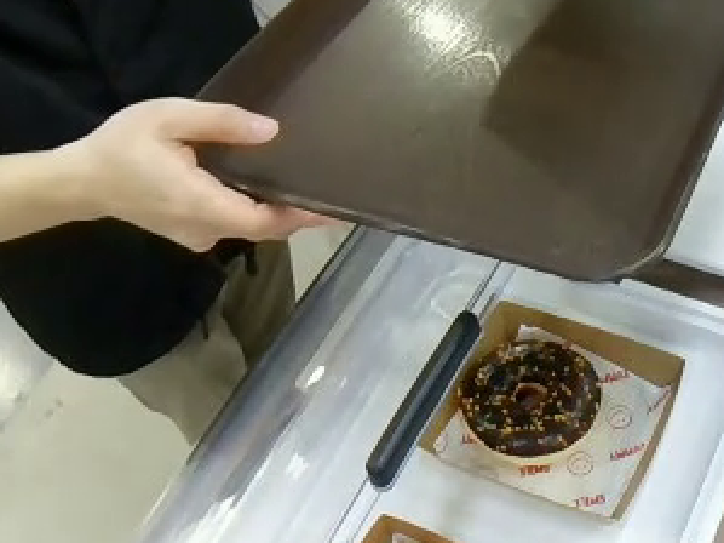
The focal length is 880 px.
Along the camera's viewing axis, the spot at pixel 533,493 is 547 millimeters out.
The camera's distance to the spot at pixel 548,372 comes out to 592 millimeters.
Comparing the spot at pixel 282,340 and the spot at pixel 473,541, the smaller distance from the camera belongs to the spot at pixel 473,541.
